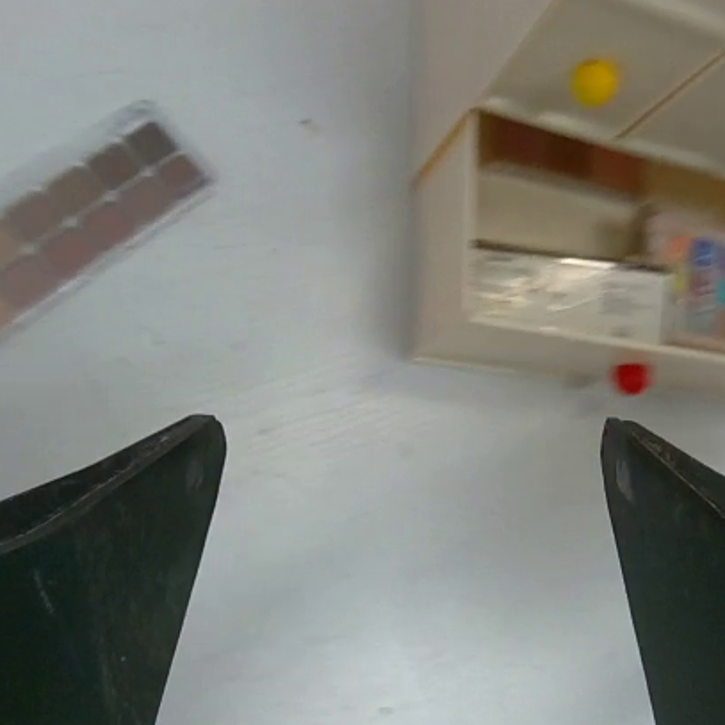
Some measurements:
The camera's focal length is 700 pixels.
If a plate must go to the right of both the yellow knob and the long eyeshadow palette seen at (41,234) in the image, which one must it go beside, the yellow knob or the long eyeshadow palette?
The yellow knob.

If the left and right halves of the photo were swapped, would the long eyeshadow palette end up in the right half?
Yes.

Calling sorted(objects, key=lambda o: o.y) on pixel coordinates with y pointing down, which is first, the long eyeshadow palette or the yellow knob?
The yellow knob.

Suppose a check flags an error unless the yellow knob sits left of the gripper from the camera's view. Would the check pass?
No.

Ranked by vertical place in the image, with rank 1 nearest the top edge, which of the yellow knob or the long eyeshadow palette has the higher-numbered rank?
The long eyeshadow palette.

